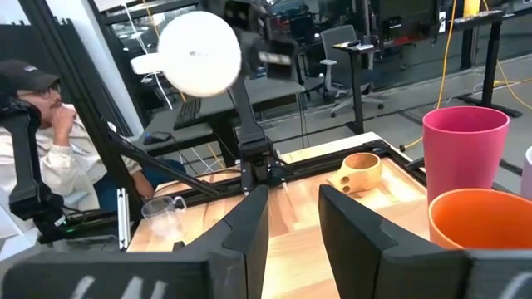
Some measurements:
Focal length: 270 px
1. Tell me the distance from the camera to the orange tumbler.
22.7cm
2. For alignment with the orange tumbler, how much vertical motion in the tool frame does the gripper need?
down by 7.8cm
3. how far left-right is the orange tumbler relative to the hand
right by 16.6cm
